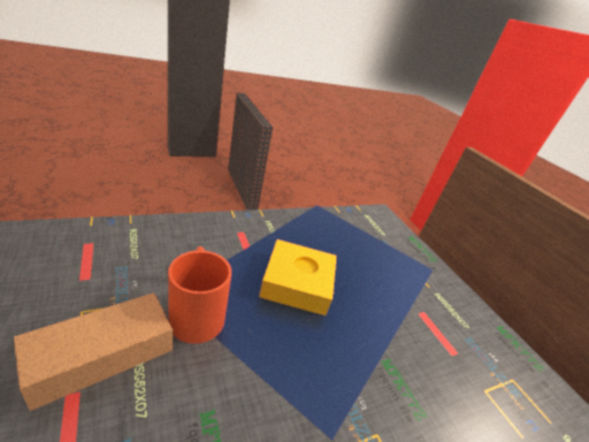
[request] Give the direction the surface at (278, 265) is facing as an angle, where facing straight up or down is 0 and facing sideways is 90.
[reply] 0°
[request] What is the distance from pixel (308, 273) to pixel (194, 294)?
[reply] 20.2 centimetres
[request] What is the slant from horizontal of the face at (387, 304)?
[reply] 0°
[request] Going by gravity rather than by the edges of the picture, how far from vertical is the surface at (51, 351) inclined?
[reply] 90°
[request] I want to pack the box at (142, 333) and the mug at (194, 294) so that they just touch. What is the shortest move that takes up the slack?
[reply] 0.8 centimetres
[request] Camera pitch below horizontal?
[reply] 34°
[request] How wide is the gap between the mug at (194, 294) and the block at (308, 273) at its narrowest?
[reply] 5.9 centimetres
